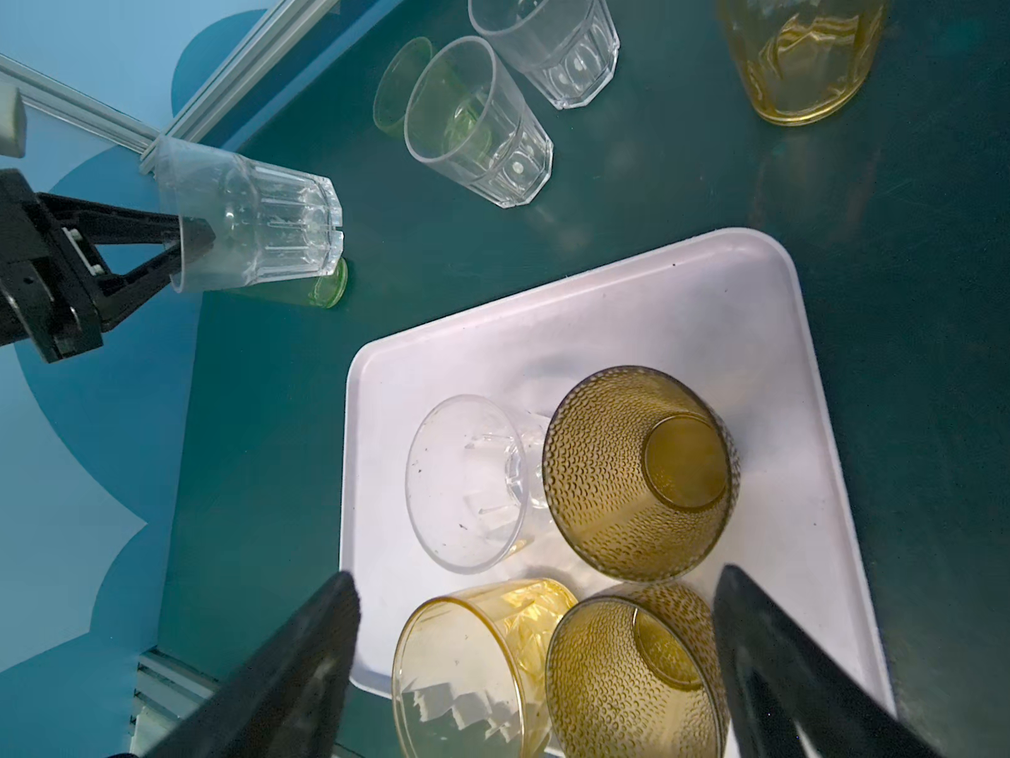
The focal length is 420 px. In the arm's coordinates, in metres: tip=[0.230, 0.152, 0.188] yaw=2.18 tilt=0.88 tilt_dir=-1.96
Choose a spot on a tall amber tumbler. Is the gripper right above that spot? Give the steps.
Tall amber tumbler: pixel (803, 45)
Spot straight below the gripper: (665, 541)
Offset right in the picture ≈ 0.077 m
Offset up in the picture ≈ 0.208 m
Picture right, in the arm's axes = (cos(yaw), sin(yaw)) = (cos(2.18), sin(2.18)) = (-0.572, 0.820)
Picture up, in the arm's axes = (-sin(yaw), cos(yaw)) = (-0.820, -0.572)
Move = offset right × picture right + offset up × picture up = 0.077 × (-0.572, 0.820) + 0.208 × (-0.820, -0.572) = (-0.215, -0.056) m
Target = tip + move = (0.230, 0.152) + (-0.215, -0.056) = (0.015, 0.096) m
Length of the move = √((-0.215)² + (-0.056)²) = 0.222 m
Lined up (within 0.02 m)? 0.222 ≥ 0.02, so no
